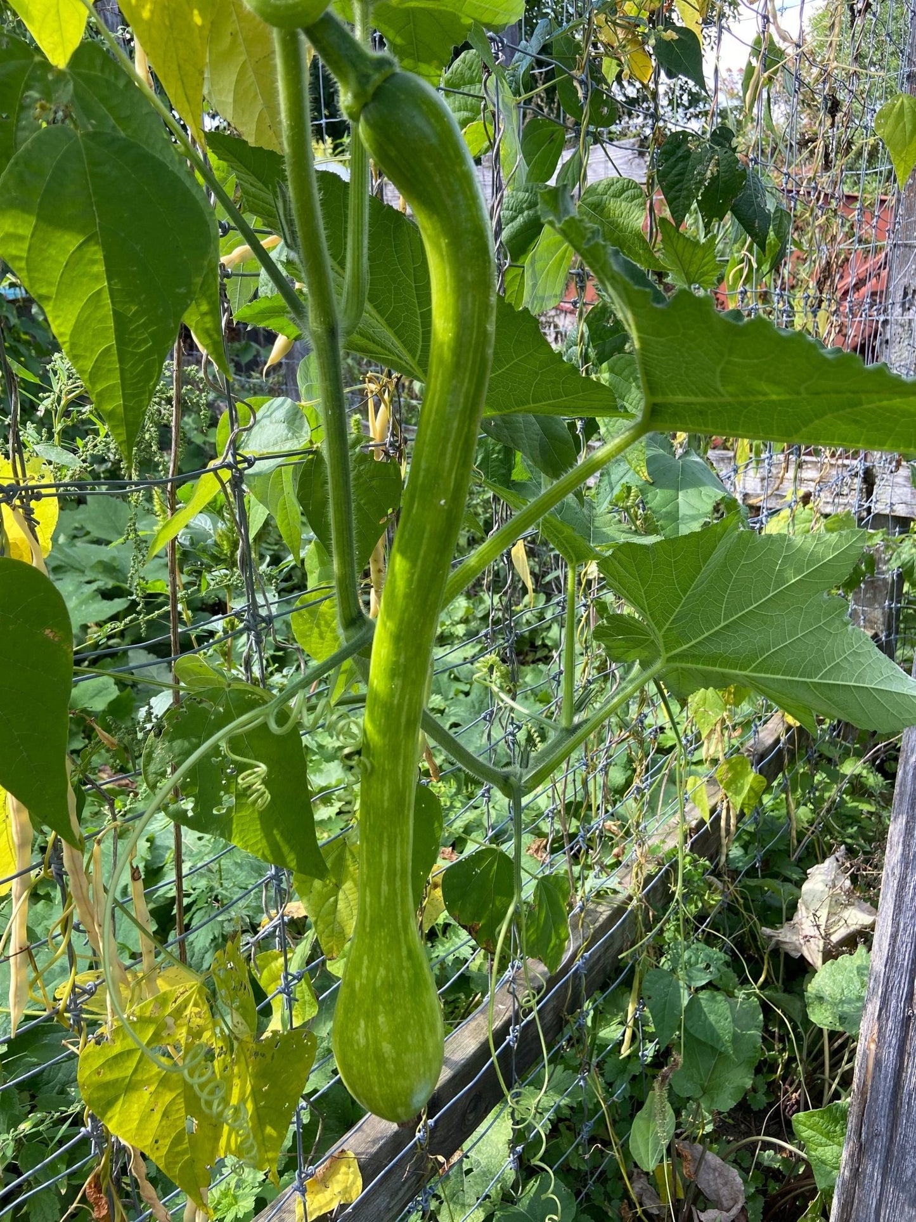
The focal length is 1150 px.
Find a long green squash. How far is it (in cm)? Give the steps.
Location: (418, 569)
Edge pixels: (392, 1117), (426, 91)
Size in the image = sqrt((426 - 392)^2 + (1117 - 91)^2) = 1027 px
Physical size: about 42.2 cm
Distance = focal length * physical size / size in the image = 1150 * 42.2 / 1027 = 47.3 cm
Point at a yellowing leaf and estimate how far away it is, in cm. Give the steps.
Location: (158, 1089)
Edge pixels: (141, 1004), (199, 1204)
Size in the image = sqrt((199 - 141)^2 + (1204 - 1004)^2) = 208 px
Physical size: about 11.7 cm
Distance = focal length * physical size / size in the image = 1150 * 11.7 / 208 = 64.7 cm
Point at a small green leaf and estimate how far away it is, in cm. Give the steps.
Location: (238, 785)
Edge pixels: (172, 711), (321, 875)
Size in the image = sqrt((321 - 172)^2 + (875 - 711)^2) = 222 px
Physical size: about 11.7 cm
Distance = focal length * physical size / size in the image = 1150 * 11.7 / 222 = 60.6 cm
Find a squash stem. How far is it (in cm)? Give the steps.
Location: (317, 313)
Edge pixels: (288, 30), (352, 631)
Size in the image = sqrt((352 - 288)^2 + (631 - 30)^2) = 604 px
Physical size: about 24.9 cm
Distance = focal length * physical size / size in the image = 1150 * 24.9 / 604 = 47.4 cm
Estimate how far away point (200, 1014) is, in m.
0.665
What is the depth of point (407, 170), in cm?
42.0
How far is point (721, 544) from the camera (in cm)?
74.9
